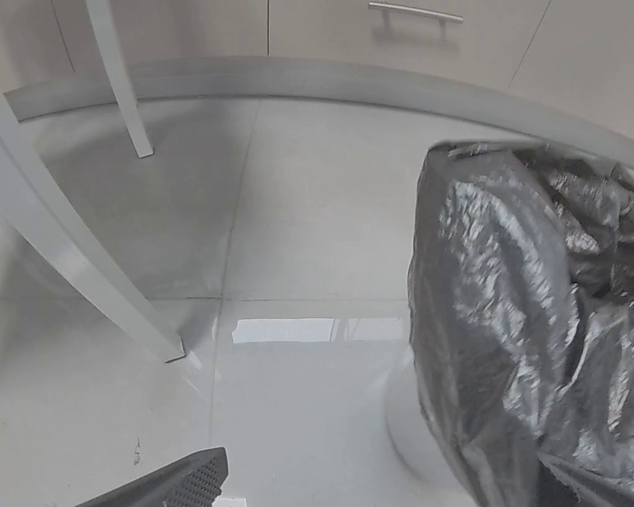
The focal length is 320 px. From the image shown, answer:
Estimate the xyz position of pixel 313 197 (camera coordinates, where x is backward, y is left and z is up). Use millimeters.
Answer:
(-493, 7, 85)

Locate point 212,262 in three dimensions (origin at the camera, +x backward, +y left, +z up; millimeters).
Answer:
(-418, 137, -10)

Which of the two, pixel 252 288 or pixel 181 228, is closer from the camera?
pixel 252 288

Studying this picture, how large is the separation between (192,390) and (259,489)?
126 mm

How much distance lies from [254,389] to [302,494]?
120mm

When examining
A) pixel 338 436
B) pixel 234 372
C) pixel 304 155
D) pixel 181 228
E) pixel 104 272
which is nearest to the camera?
pixel 104 272

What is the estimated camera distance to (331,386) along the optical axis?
32.9 centimetres

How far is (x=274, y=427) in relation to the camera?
0.990 feet

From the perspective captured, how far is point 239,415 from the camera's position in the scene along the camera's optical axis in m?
0.31

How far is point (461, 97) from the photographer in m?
0.63

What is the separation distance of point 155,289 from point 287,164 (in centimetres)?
28.4

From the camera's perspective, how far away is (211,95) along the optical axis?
2.162ft

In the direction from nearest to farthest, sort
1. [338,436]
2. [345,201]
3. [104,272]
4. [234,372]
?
1. [104,272]
2. [338,436]
3. [234,372]
4. [345,201]

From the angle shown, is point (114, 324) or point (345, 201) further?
point (345, 201)

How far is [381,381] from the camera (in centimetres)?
33.3

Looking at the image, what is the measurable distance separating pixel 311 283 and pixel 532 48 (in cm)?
58.0

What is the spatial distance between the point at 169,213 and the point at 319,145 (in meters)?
0.28

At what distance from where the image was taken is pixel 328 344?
357mm

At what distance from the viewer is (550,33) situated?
42.9 cm

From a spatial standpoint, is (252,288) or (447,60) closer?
(252,288)

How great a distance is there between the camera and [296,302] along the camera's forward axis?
389mm

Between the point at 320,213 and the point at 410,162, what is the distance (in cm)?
21.3

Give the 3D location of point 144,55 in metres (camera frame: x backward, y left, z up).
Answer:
(-0.516, 0.317, 0.362)
